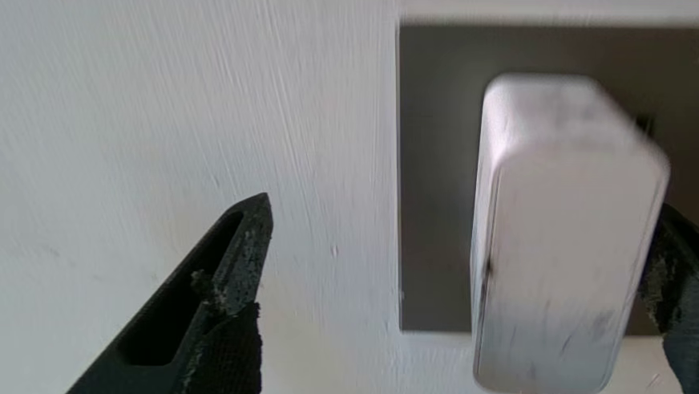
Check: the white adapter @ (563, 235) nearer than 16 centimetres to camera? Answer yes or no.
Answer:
yes
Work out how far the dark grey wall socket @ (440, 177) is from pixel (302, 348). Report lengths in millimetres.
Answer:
81
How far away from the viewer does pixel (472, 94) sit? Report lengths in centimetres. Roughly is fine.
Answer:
13
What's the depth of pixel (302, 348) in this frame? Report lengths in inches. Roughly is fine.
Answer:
7
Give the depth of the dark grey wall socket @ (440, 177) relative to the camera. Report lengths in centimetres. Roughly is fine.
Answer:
14
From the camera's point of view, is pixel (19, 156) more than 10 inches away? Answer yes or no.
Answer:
no
